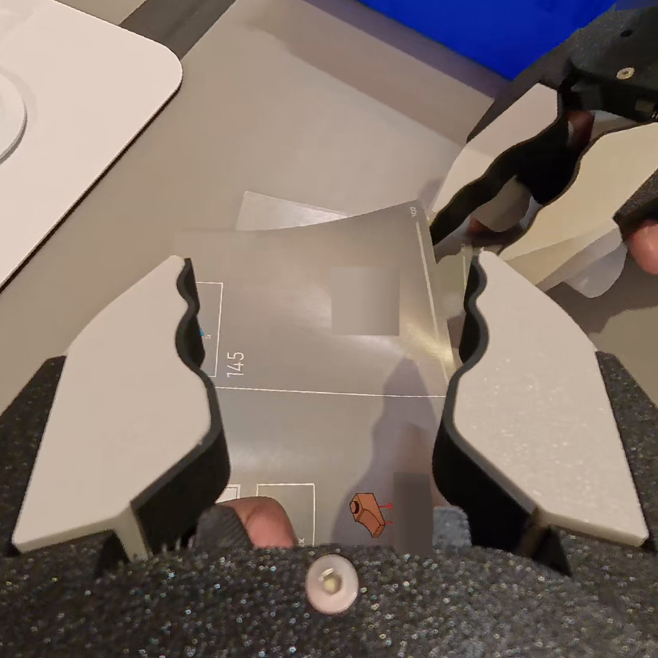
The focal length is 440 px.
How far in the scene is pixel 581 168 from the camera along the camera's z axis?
0.162m

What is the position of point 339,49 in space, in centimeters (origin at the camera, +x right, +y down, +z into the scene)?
(0.8, -19.3, 28.3)

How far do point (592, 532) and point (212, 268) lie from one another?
7.23 inches

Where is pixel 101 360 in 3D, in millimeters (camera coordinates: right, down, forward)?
(-45, 5, 88)

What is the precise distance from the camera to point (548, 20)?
25.0 cm

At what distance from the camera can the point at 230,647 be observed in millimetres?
49

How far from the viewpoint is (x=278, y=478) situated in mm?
167

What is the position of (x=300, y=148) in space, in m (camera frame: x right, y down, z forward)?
(-0.016, -0.107, 0.247)

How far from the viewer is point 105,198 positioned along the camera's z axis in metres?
0.218

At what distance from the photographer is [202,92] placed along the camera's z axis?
0.251 m

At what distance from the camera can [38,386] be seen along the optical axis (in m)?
0.083

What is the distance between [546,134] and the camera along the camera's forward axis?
179mm

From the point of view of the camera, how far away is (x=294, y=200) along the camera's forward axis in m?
0.233

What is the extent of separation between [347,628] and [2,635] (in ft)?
0.126
